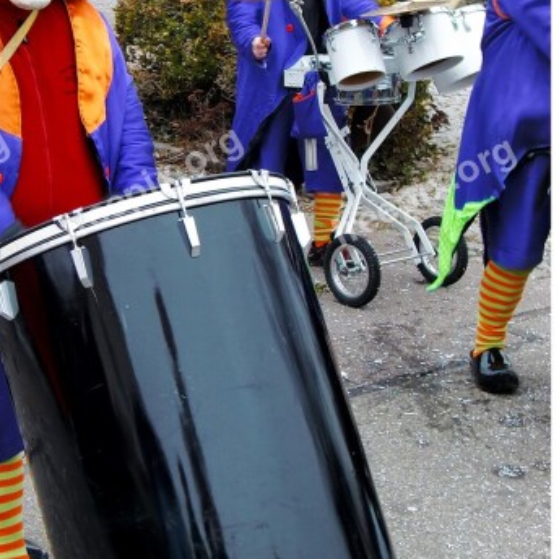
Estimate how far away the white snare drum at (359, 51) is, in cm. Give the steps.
Endpoints: (355, 20), (355, 90)
True size ≈ 26.3 cm
Apparent size = 90 - 20 = 70 px
Focal length ≈ 1360 px
Distance from the camera = focal length · true size / apparent size = 1360 · 26.3 / 70 = 511.0 cm
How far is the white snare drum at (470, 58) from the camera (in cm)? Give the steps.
Endpoints: (480, 3), (447, 94)
True size ≈ 37.3 cm
Apparent size = √((480 - 447)² + (94 - 3)²) = 97 px
Distance from the camera = focal length · true size / apparent size = 1360 · 37.3 / 97 = 523.0 cm
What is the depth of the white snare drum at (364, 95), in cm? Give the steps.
Endpoints: (335, 93), (401, 89)
True size ≈ 26.3 cm
Apparent size = √((401 - 335)² + (93 - 89)²) = 66 px
Distance from the camera = focal length · true size / apparent size = 1360 · 26.3 / 66 = 541.9 cm
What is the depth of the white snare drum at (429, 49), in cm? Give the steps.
Endpoints: (428, 10), (428, 78)
True size ≈ 26.0 cm
Apparent size = 78 - 10 = 68 px
Distance from the camera = focal length · true size / apparent size = 1360 · 26.0 / 68 = 520.0 cm
